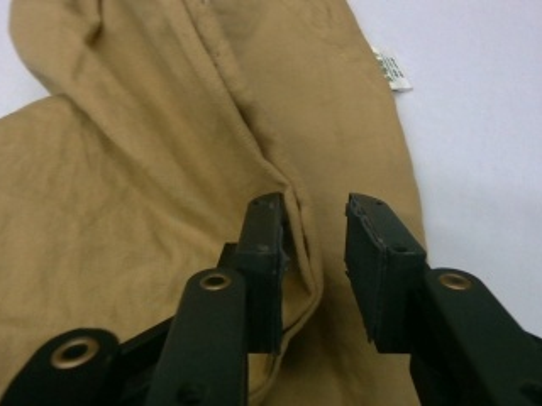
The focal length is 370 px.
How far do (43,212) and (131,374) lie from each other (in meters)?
0.087

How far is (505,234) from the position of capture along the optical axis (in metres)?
0.141

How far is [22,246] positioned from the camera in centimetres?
12.0

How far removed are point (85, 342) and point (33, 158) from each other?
0.105 metres

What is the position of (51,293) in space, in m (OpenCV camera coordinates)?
(-0.064, 0.027, 0.110)

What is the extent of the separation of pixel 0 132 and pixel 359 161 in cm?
13.8

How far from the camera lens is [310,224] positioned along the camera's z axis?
11.6cm

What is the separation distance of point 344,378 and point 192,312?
0.192 ft

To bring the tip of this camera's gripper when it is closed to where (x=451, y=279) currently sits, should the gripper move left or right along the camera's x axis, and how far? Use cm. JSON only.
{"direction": "right", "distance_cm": 2.1}

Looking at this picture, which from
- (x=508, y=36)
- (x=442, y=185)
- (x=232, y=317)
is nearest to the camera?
(x=232, y=317)

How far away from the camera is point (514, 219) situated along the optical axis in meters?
0.144

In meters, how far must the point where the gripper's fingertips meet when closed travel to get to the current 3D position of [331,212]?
0.021

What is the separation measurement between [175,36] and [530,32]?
0.180 meters

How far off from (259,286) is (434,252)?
0.298ft

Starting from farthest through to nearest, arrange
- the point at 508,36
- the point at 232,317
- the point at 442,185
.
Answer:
the point at 508,36
the point at 442,185
the point at 232,317

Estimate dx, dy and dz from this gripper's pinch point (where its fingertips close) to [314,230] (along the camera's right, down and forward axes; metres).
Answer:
(0.001, 0.002, 0.004)

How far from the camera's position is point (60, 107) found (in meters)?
0.151

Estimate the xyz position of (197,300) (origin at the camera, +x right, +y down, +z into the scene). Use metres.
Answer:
(-0.013, 0.017, 0.064)

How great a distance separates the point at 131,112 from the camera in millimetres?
143

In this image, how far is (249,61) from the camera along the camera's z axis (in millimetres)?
165

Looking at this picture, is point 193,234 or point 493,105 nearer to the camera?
point 193,234

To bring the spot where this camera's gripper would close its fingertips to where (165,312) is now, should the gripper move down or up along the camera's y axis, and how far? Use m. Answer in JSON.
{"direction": "down", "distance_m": 0.025}

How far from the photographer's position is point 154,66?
14.6 cm

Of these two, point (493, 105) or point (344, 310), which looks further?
point (493, 105)

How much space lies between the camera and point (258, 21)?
175 millimetres

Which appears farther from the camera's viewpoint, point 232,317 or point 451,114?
point 451,114

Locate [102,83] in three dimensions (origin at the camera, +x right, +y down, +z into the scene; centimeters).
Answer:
(-6.8, -4.8, 15.0)
